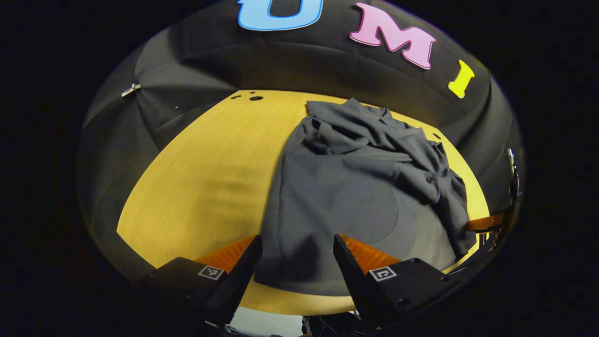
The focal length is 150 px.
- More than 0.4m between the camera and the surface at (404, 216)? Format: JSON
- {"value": false}
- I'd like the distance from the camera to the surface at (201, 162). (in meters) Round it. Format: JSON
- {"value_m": 0.25}
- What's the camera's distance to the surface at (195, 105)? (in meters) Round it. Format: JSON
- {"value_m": 0.51}
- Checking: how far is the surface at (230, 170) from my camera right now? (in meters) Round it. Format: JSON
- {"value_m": 0.24}
